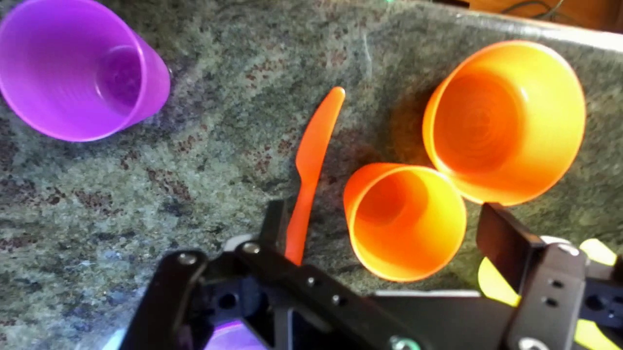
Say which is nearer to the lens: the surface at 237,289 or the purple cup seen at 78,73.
the surface at 237,289
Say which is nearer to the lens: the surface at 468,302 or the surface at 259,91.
the surface at 468,302
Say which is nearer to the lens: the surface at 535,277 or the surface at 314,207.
the surface at 535,277
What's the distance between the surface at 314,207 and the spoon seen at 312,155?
~1.8 in
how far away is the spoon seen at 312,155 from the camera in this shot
~11.7 in
